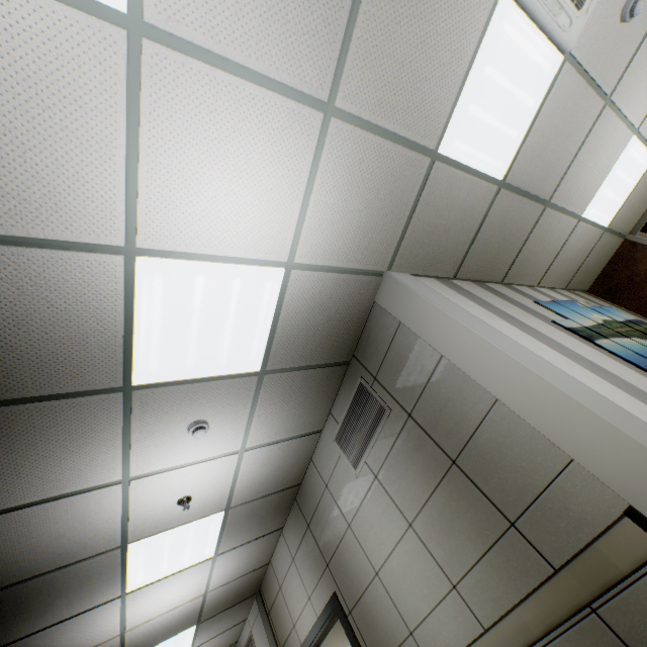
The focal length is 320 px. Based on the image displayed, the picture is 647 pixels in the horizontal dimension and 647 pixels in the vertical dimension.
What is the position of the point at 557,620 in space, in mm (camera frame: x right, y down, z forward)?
(1333, 1690, 1843)

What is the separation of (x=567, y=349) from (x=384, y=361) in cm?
144

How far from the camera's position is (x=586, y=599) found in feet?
5.67

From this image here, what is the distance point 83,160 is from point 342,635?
1376 centimetres

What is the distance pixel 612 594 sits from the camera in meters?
1.68

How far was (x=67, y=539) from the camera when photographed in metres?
2.72

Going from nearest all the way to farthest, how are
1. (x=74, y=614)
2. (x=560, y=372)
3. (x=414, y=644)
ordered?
(x=560, y=372) < (x=414, y=644) < (x=74, y=614)

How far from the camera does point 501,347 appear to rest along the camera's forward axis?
2.10m

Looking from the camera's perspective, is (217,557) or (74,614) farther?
(217,557)

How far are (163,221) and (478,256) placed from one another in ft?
10.1

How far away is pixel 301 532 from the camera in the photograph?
170 inches

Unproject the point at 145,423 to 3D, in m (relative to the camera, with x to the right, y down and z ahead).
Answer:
(-1.37, 0.76, 2.48)

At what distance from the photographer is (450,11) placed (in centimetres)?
197

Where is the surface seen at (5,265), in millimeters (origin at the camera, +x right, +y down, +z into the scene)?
(-1536, -281, 1562)

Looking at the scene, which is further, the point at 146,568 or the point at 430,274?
the point at 146,568

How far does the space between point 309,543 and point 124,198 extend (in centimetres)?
435

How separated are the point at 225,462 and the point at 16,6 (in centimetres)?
327

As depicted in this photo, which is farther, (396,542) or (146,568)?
(146,568)

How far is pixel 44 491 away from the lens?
236 cm

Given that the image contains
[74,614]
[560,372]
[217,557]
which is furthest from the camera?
[217,557]

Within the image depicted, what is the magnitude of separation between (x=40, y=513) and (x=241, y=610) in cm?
486

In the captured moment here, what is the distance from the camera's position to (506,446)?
2.10 m

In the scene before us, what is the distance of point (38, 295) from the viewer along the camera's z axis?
1.70 m
